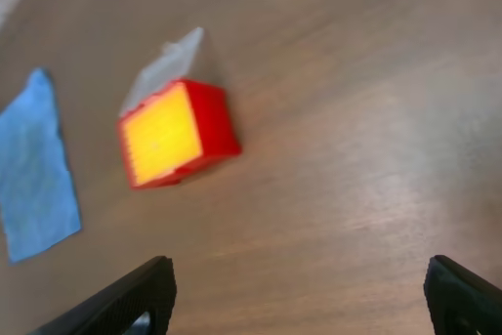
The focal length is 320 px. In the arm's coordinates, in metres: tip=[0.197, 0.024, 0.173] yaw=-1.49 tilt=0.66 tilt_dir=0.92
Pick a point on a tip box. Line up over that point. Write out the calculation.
Tip box: at (176, 133)
Going straight down, the gripper lands at: (418, 186)
Offset right in the picture ≈ -0.226 m
Offset up in the picture ≈ 0.039 m
Picture right, in the arm's axes = (cos(yaw), sin(yaw)) = (cos(-1.49), sin(-1.49)) = (0.081, -0.997)
Picture up, in the arm's axes = (-sin(yaw), cos(yaw)) = (0.997, 0.081)
Move = offset right * picture right + offset up * picture up = -0.226 * (0.081, -0.997) + 0.039 * (0.997, 0.081) = (0.021, 0.228) m
Goal = tip + move = (0.197, 0.024) + (0.021, 0.228) = (0.218, 0.252) m
Length of the move = sqrt(0.021^2 + 0.228^2) = 0.229 m
Lined up before moving (within 0.02 m)? 0.229 >= 0.02, so no
